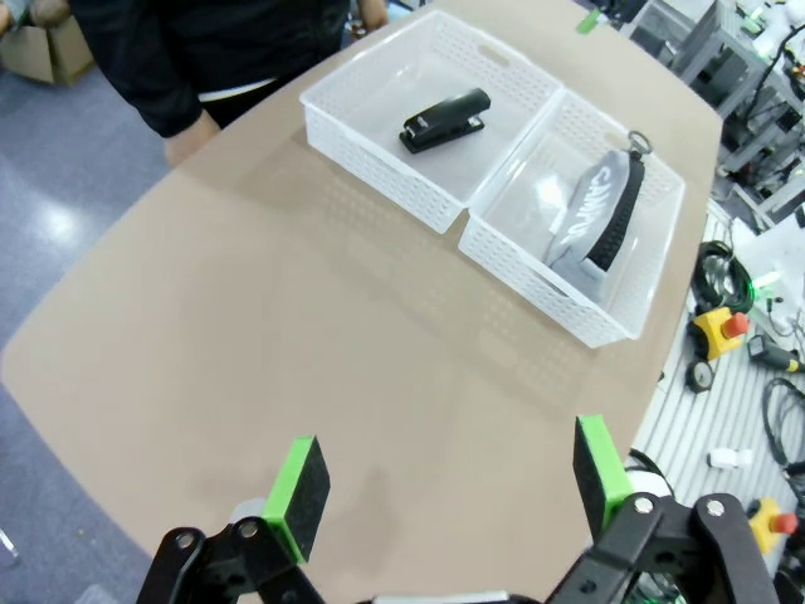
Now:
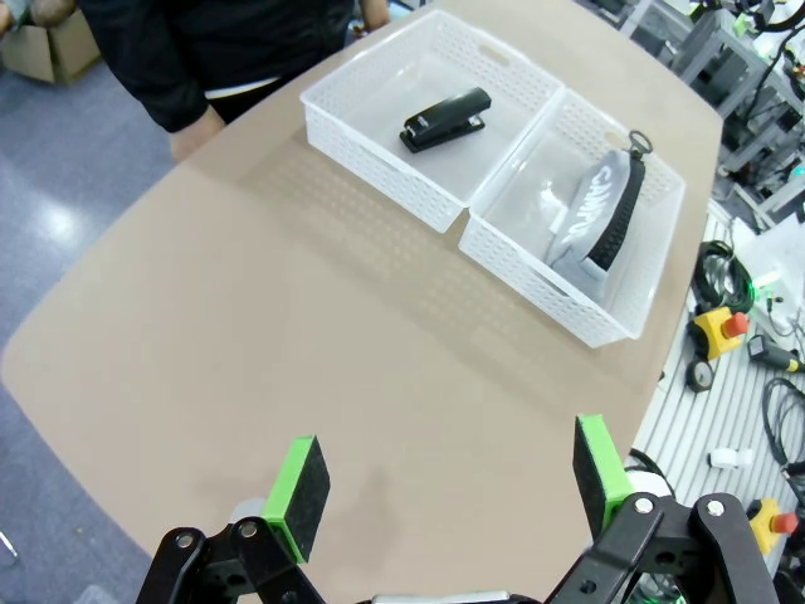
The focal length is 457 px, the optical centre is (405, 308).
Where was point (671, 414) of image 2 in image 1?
[670, 414]
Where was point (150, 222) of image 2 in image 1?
[150, 222]
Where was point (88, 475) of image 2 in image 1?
[88, 475]
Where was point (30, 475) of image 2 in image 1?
[31, 475]
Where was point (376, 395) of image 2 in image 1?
[376, 396]
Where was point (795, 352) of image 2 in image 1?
[795, 353]
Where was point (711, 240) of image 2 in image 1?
[710, 241]
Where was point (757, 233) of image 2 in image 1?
[757, 233]
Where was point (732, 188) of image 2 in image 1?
[732, 188]
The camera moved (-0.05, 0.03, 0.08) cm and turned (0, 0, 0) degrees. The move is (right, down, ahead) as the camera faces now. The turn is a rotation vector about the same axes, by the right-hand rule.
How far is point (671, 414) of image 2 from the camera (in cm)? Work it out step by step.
Match in image 1: (670, 414)
Lens distortion: too large to triangulate
Estimated depth: about 64.0 cm
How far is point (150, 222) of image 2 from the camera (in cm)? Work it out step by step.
Match in image 1: (150, 222)
Lens distortion: too large to triangulate
Estimated depth: about 43.0 cm
